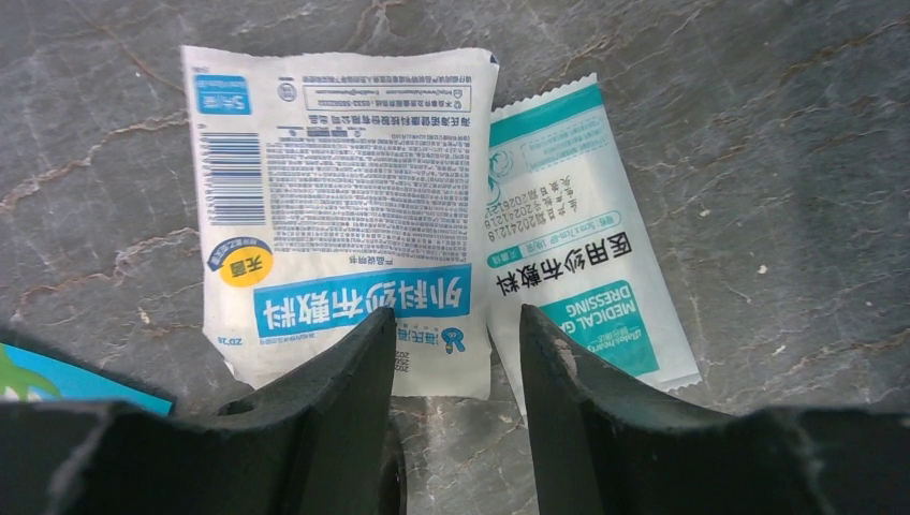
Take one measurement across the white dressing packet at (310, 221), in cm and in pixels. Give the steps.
Actual size ≈ 9.0 cm
Endpoints: (199, 221), (482, 223)
Size in the image = √((482 − 199)² + (223 − 221)²) = 283 px
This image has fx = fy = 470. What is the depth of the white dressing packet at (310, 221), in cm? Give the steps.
Distance from the camera = focal length × actual size / size in the image = 470 × 9.0 / 283 = 14.9 cm
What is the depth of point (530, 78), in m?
0.14
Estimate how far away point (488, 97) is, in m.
0.14
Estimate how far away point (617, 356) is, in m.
0.15
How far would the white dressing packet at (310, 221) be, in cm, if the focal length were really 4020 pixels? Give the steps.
Distance from the camera = focal length × actual size / size in the image = 4020 × 9.0 / 283 = 127.8 cm
